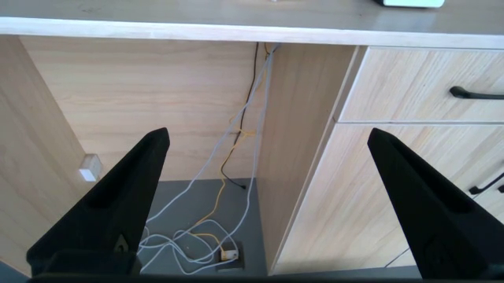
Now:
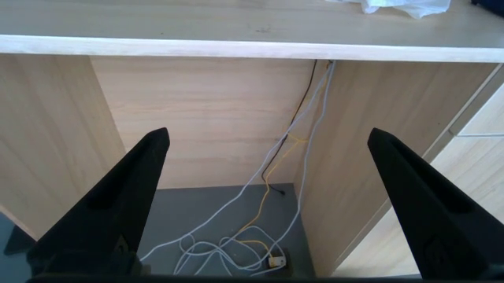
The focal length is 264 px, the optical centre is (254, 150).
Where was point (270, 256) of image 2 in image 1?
[221, 249]
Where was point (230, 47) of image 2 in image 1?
[43, 25]
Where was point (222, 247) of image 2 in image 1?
[175, 240]
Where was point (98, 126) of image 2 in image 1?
[38, 116]
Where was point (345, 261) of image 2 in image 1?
[282, 254]
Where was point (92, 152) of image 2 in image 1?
[29, 141]
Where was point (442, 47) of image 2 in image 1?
[274, 26]
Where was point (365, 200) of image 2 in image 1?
[291, 191]
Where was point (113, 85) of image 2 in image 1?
[55, 76]
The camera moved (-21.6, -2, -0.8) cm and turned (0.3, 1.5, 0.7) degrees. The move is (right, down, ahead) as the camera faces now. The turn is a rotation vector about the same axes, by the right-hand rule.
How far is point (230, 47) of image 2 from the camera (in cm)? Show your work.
Same point in image 1: (43, 25)
Lens distortion: small
Without the rotation = (43, 25) rotated by (-0.3, -1.5, -0.7) degrees = (30, 27)
Shift in x = 30 - 230 = -200 px
Pixels from centre = 30 - 254 = -224 px
Depth = (focal length * move right - pixels from centre * move ahead) / shift = (264 * (-21.6) - (-224) * (-0.8)) / (-200) = (-5702.4 - 179.2) / (-200) = -5881.6 / (-200) = 29.4 cm
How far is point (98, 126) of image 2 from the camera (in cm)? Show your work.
Same point in image 1: (38, 116)
Lens distortion: small
Without the rotation = (38, 116) rotated by (-0.3, -1.5, -0.7) degrees = (26, 119)
Shift in x = 26 - 98 = -72 px
Pixels from centre = 26 - 254 = -228 px
Depth = (focal length * move right - pixels from centre * move ahead) / shift = (264 * (-21.6) - (-228) * (-0.8)) / (-72) = (-5702.4 - 182.4) / (-72) = -5884.8 / (-72) = 81.7 cm
